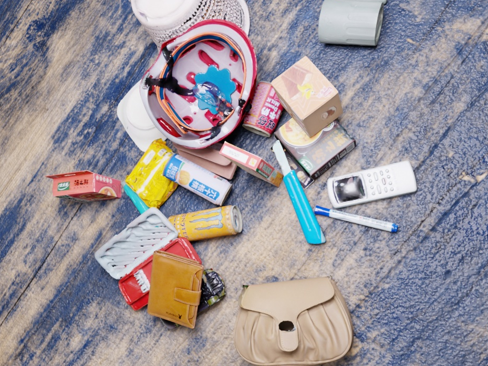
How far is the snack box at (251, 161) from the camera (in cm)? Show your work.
Edges: (220, 148), (282, 179)
Physical size ≈ 12.7 cm
Size in the image = √((282 − 220)² + (179 − 148)²) = 69 px
Focal length ≈ 480 px
Depth = focal length × physical size / size in the image = 480 × 12.7 / 69 = 88.3 cm
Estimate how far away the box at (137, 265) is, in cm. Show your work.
Edges: (121, 292), (189, 242)
Physical size ≈ 17.2 cm
Size in the image = √((189 − 121)² + (292 − 242)²) = 84 px
Depth = focal length × physical size / size in the image = 480 × 17.2 / 84 = 98.3 cm
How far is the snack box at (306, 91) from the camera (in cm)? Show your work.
Edges: (288, 68), (329, 123)
Physical size ≈ 12.3 cm
Size in the image = √((329 − 288)² + (123 − 68)²) = 69 px
Depth = focal length × physical size / size in the image = 480 × 12.3 / 69 = 85.6 cm
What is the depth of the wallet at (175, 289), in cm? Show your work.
Edges: (180, 256), (172, 322)
Physical size ≈ 12.7 cm
Size in the image = √((180 − 172)² + (322 − 256)²) = 66 px
Depth = focal length × physical size / size in the image = 480 × 12.7 / 66 = 92.4 cm
